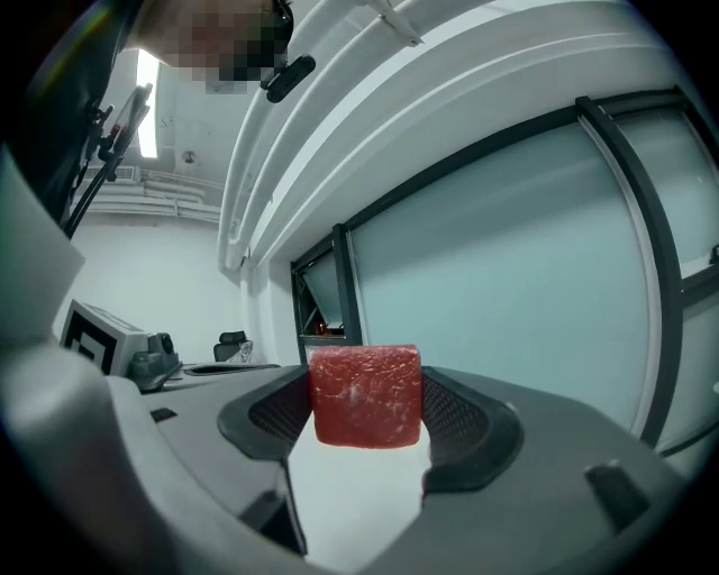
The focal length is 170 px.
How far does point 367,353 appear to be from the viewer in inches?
3.60

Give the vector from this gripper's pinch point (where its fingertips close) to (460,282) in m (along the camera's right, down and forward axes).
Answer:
(0.470, -0.061, 0.631)

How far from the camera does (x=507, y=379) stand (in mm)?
560

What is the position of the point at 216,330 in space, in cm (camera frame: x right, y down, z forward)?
(-201.9, 64.9, 191.2)

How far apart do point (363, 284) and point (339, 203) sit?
22.03 inches

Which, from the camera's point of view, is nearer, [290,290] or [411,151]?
[411,151]

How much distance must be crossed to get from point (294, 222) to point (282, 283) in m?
0.81

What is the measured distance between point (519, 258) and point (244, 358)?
2531 millimetres

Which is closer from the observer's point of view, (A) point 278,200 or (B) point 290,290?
(A) point 278,200

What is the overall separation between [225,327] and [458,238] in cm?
284.9

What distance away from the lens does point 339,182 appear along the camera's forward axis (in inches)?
32.99

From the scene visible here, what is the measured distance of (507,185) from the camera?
556mm

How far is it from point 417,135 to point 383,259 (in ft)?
2.28

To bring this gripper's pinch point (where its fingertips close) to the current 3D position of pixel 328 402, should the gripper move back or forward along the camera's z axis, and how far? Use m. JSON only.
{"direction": "back", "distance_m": 0.024}

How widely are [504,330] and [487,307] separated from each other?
0.425 feet

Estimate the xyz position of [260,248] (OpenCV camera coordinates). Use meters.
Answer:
(-1.201, -0.420, 1.831)

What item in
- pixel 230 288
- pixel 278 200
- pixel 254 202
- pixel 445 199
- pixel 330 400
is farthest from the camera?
pixel 230 288

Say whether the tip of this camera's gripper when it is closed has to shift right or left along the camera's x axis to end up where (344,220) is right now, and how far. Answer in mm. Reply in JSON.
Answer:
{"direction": "left", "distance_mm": 121}

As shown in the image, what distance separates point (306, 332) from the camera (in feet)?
5.93

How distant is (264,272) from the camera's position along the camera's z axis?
1.86 metres

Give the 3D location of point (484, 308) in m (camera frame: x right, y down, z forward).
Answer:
(0.545, 0.107, 0.657)

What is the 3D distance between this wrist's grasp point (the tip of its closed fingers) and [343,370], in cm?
1.8

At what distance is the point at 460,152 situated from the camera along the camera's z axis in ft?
2.11

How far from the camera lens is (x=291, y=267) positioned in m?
1.89

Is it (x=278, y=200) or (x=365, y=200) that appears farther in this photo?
(x=278, y=200)

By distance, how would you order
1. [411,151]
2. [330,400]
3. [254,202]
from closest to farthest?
[330,400] → [411,151] → [254,202]

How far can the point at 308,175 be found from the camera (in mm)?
977
